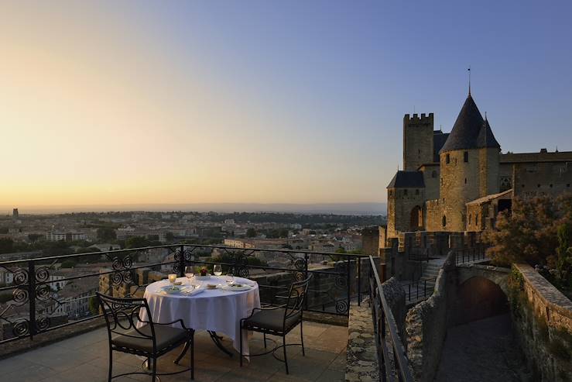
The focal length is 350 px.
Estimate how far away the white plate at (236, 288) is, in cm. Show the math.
Edges: (221, 287), (251, 287)
True size ≈ 32.5 cm
Apparent size = 251 − 221 = 30 px
Depth = focal length × true size / apparent size = 350 × 32.5 / 30 = 379.2 cm
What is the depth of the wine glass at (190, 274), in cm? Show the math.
Edges: (188, 266), (190, 284)
True size ≈ 34.9 cm
Apparent size = √((190 − 188)² + (284 − 266)²) = 18 px
Depth = focal length × true size / apparent size = 350 × 34.9 / 18 = 678.6 cm
